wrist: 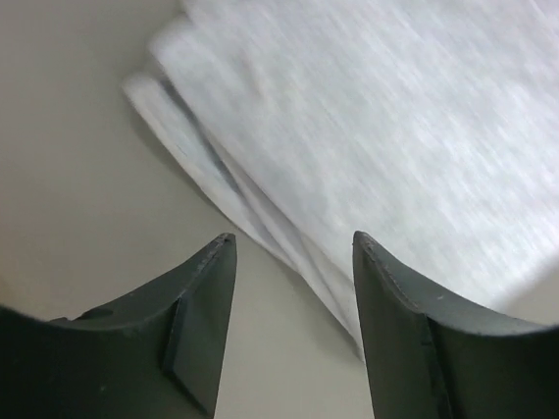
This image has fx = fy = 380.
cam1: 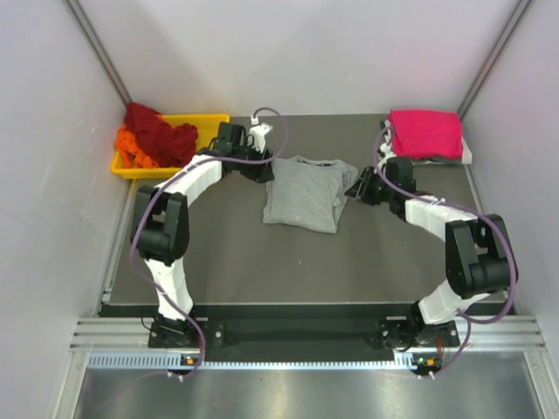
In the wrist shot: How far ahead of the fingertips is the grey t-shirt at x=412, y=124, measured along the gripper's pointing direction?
76 millimeters
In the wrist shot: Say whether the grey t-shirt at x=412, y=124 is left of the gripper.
No
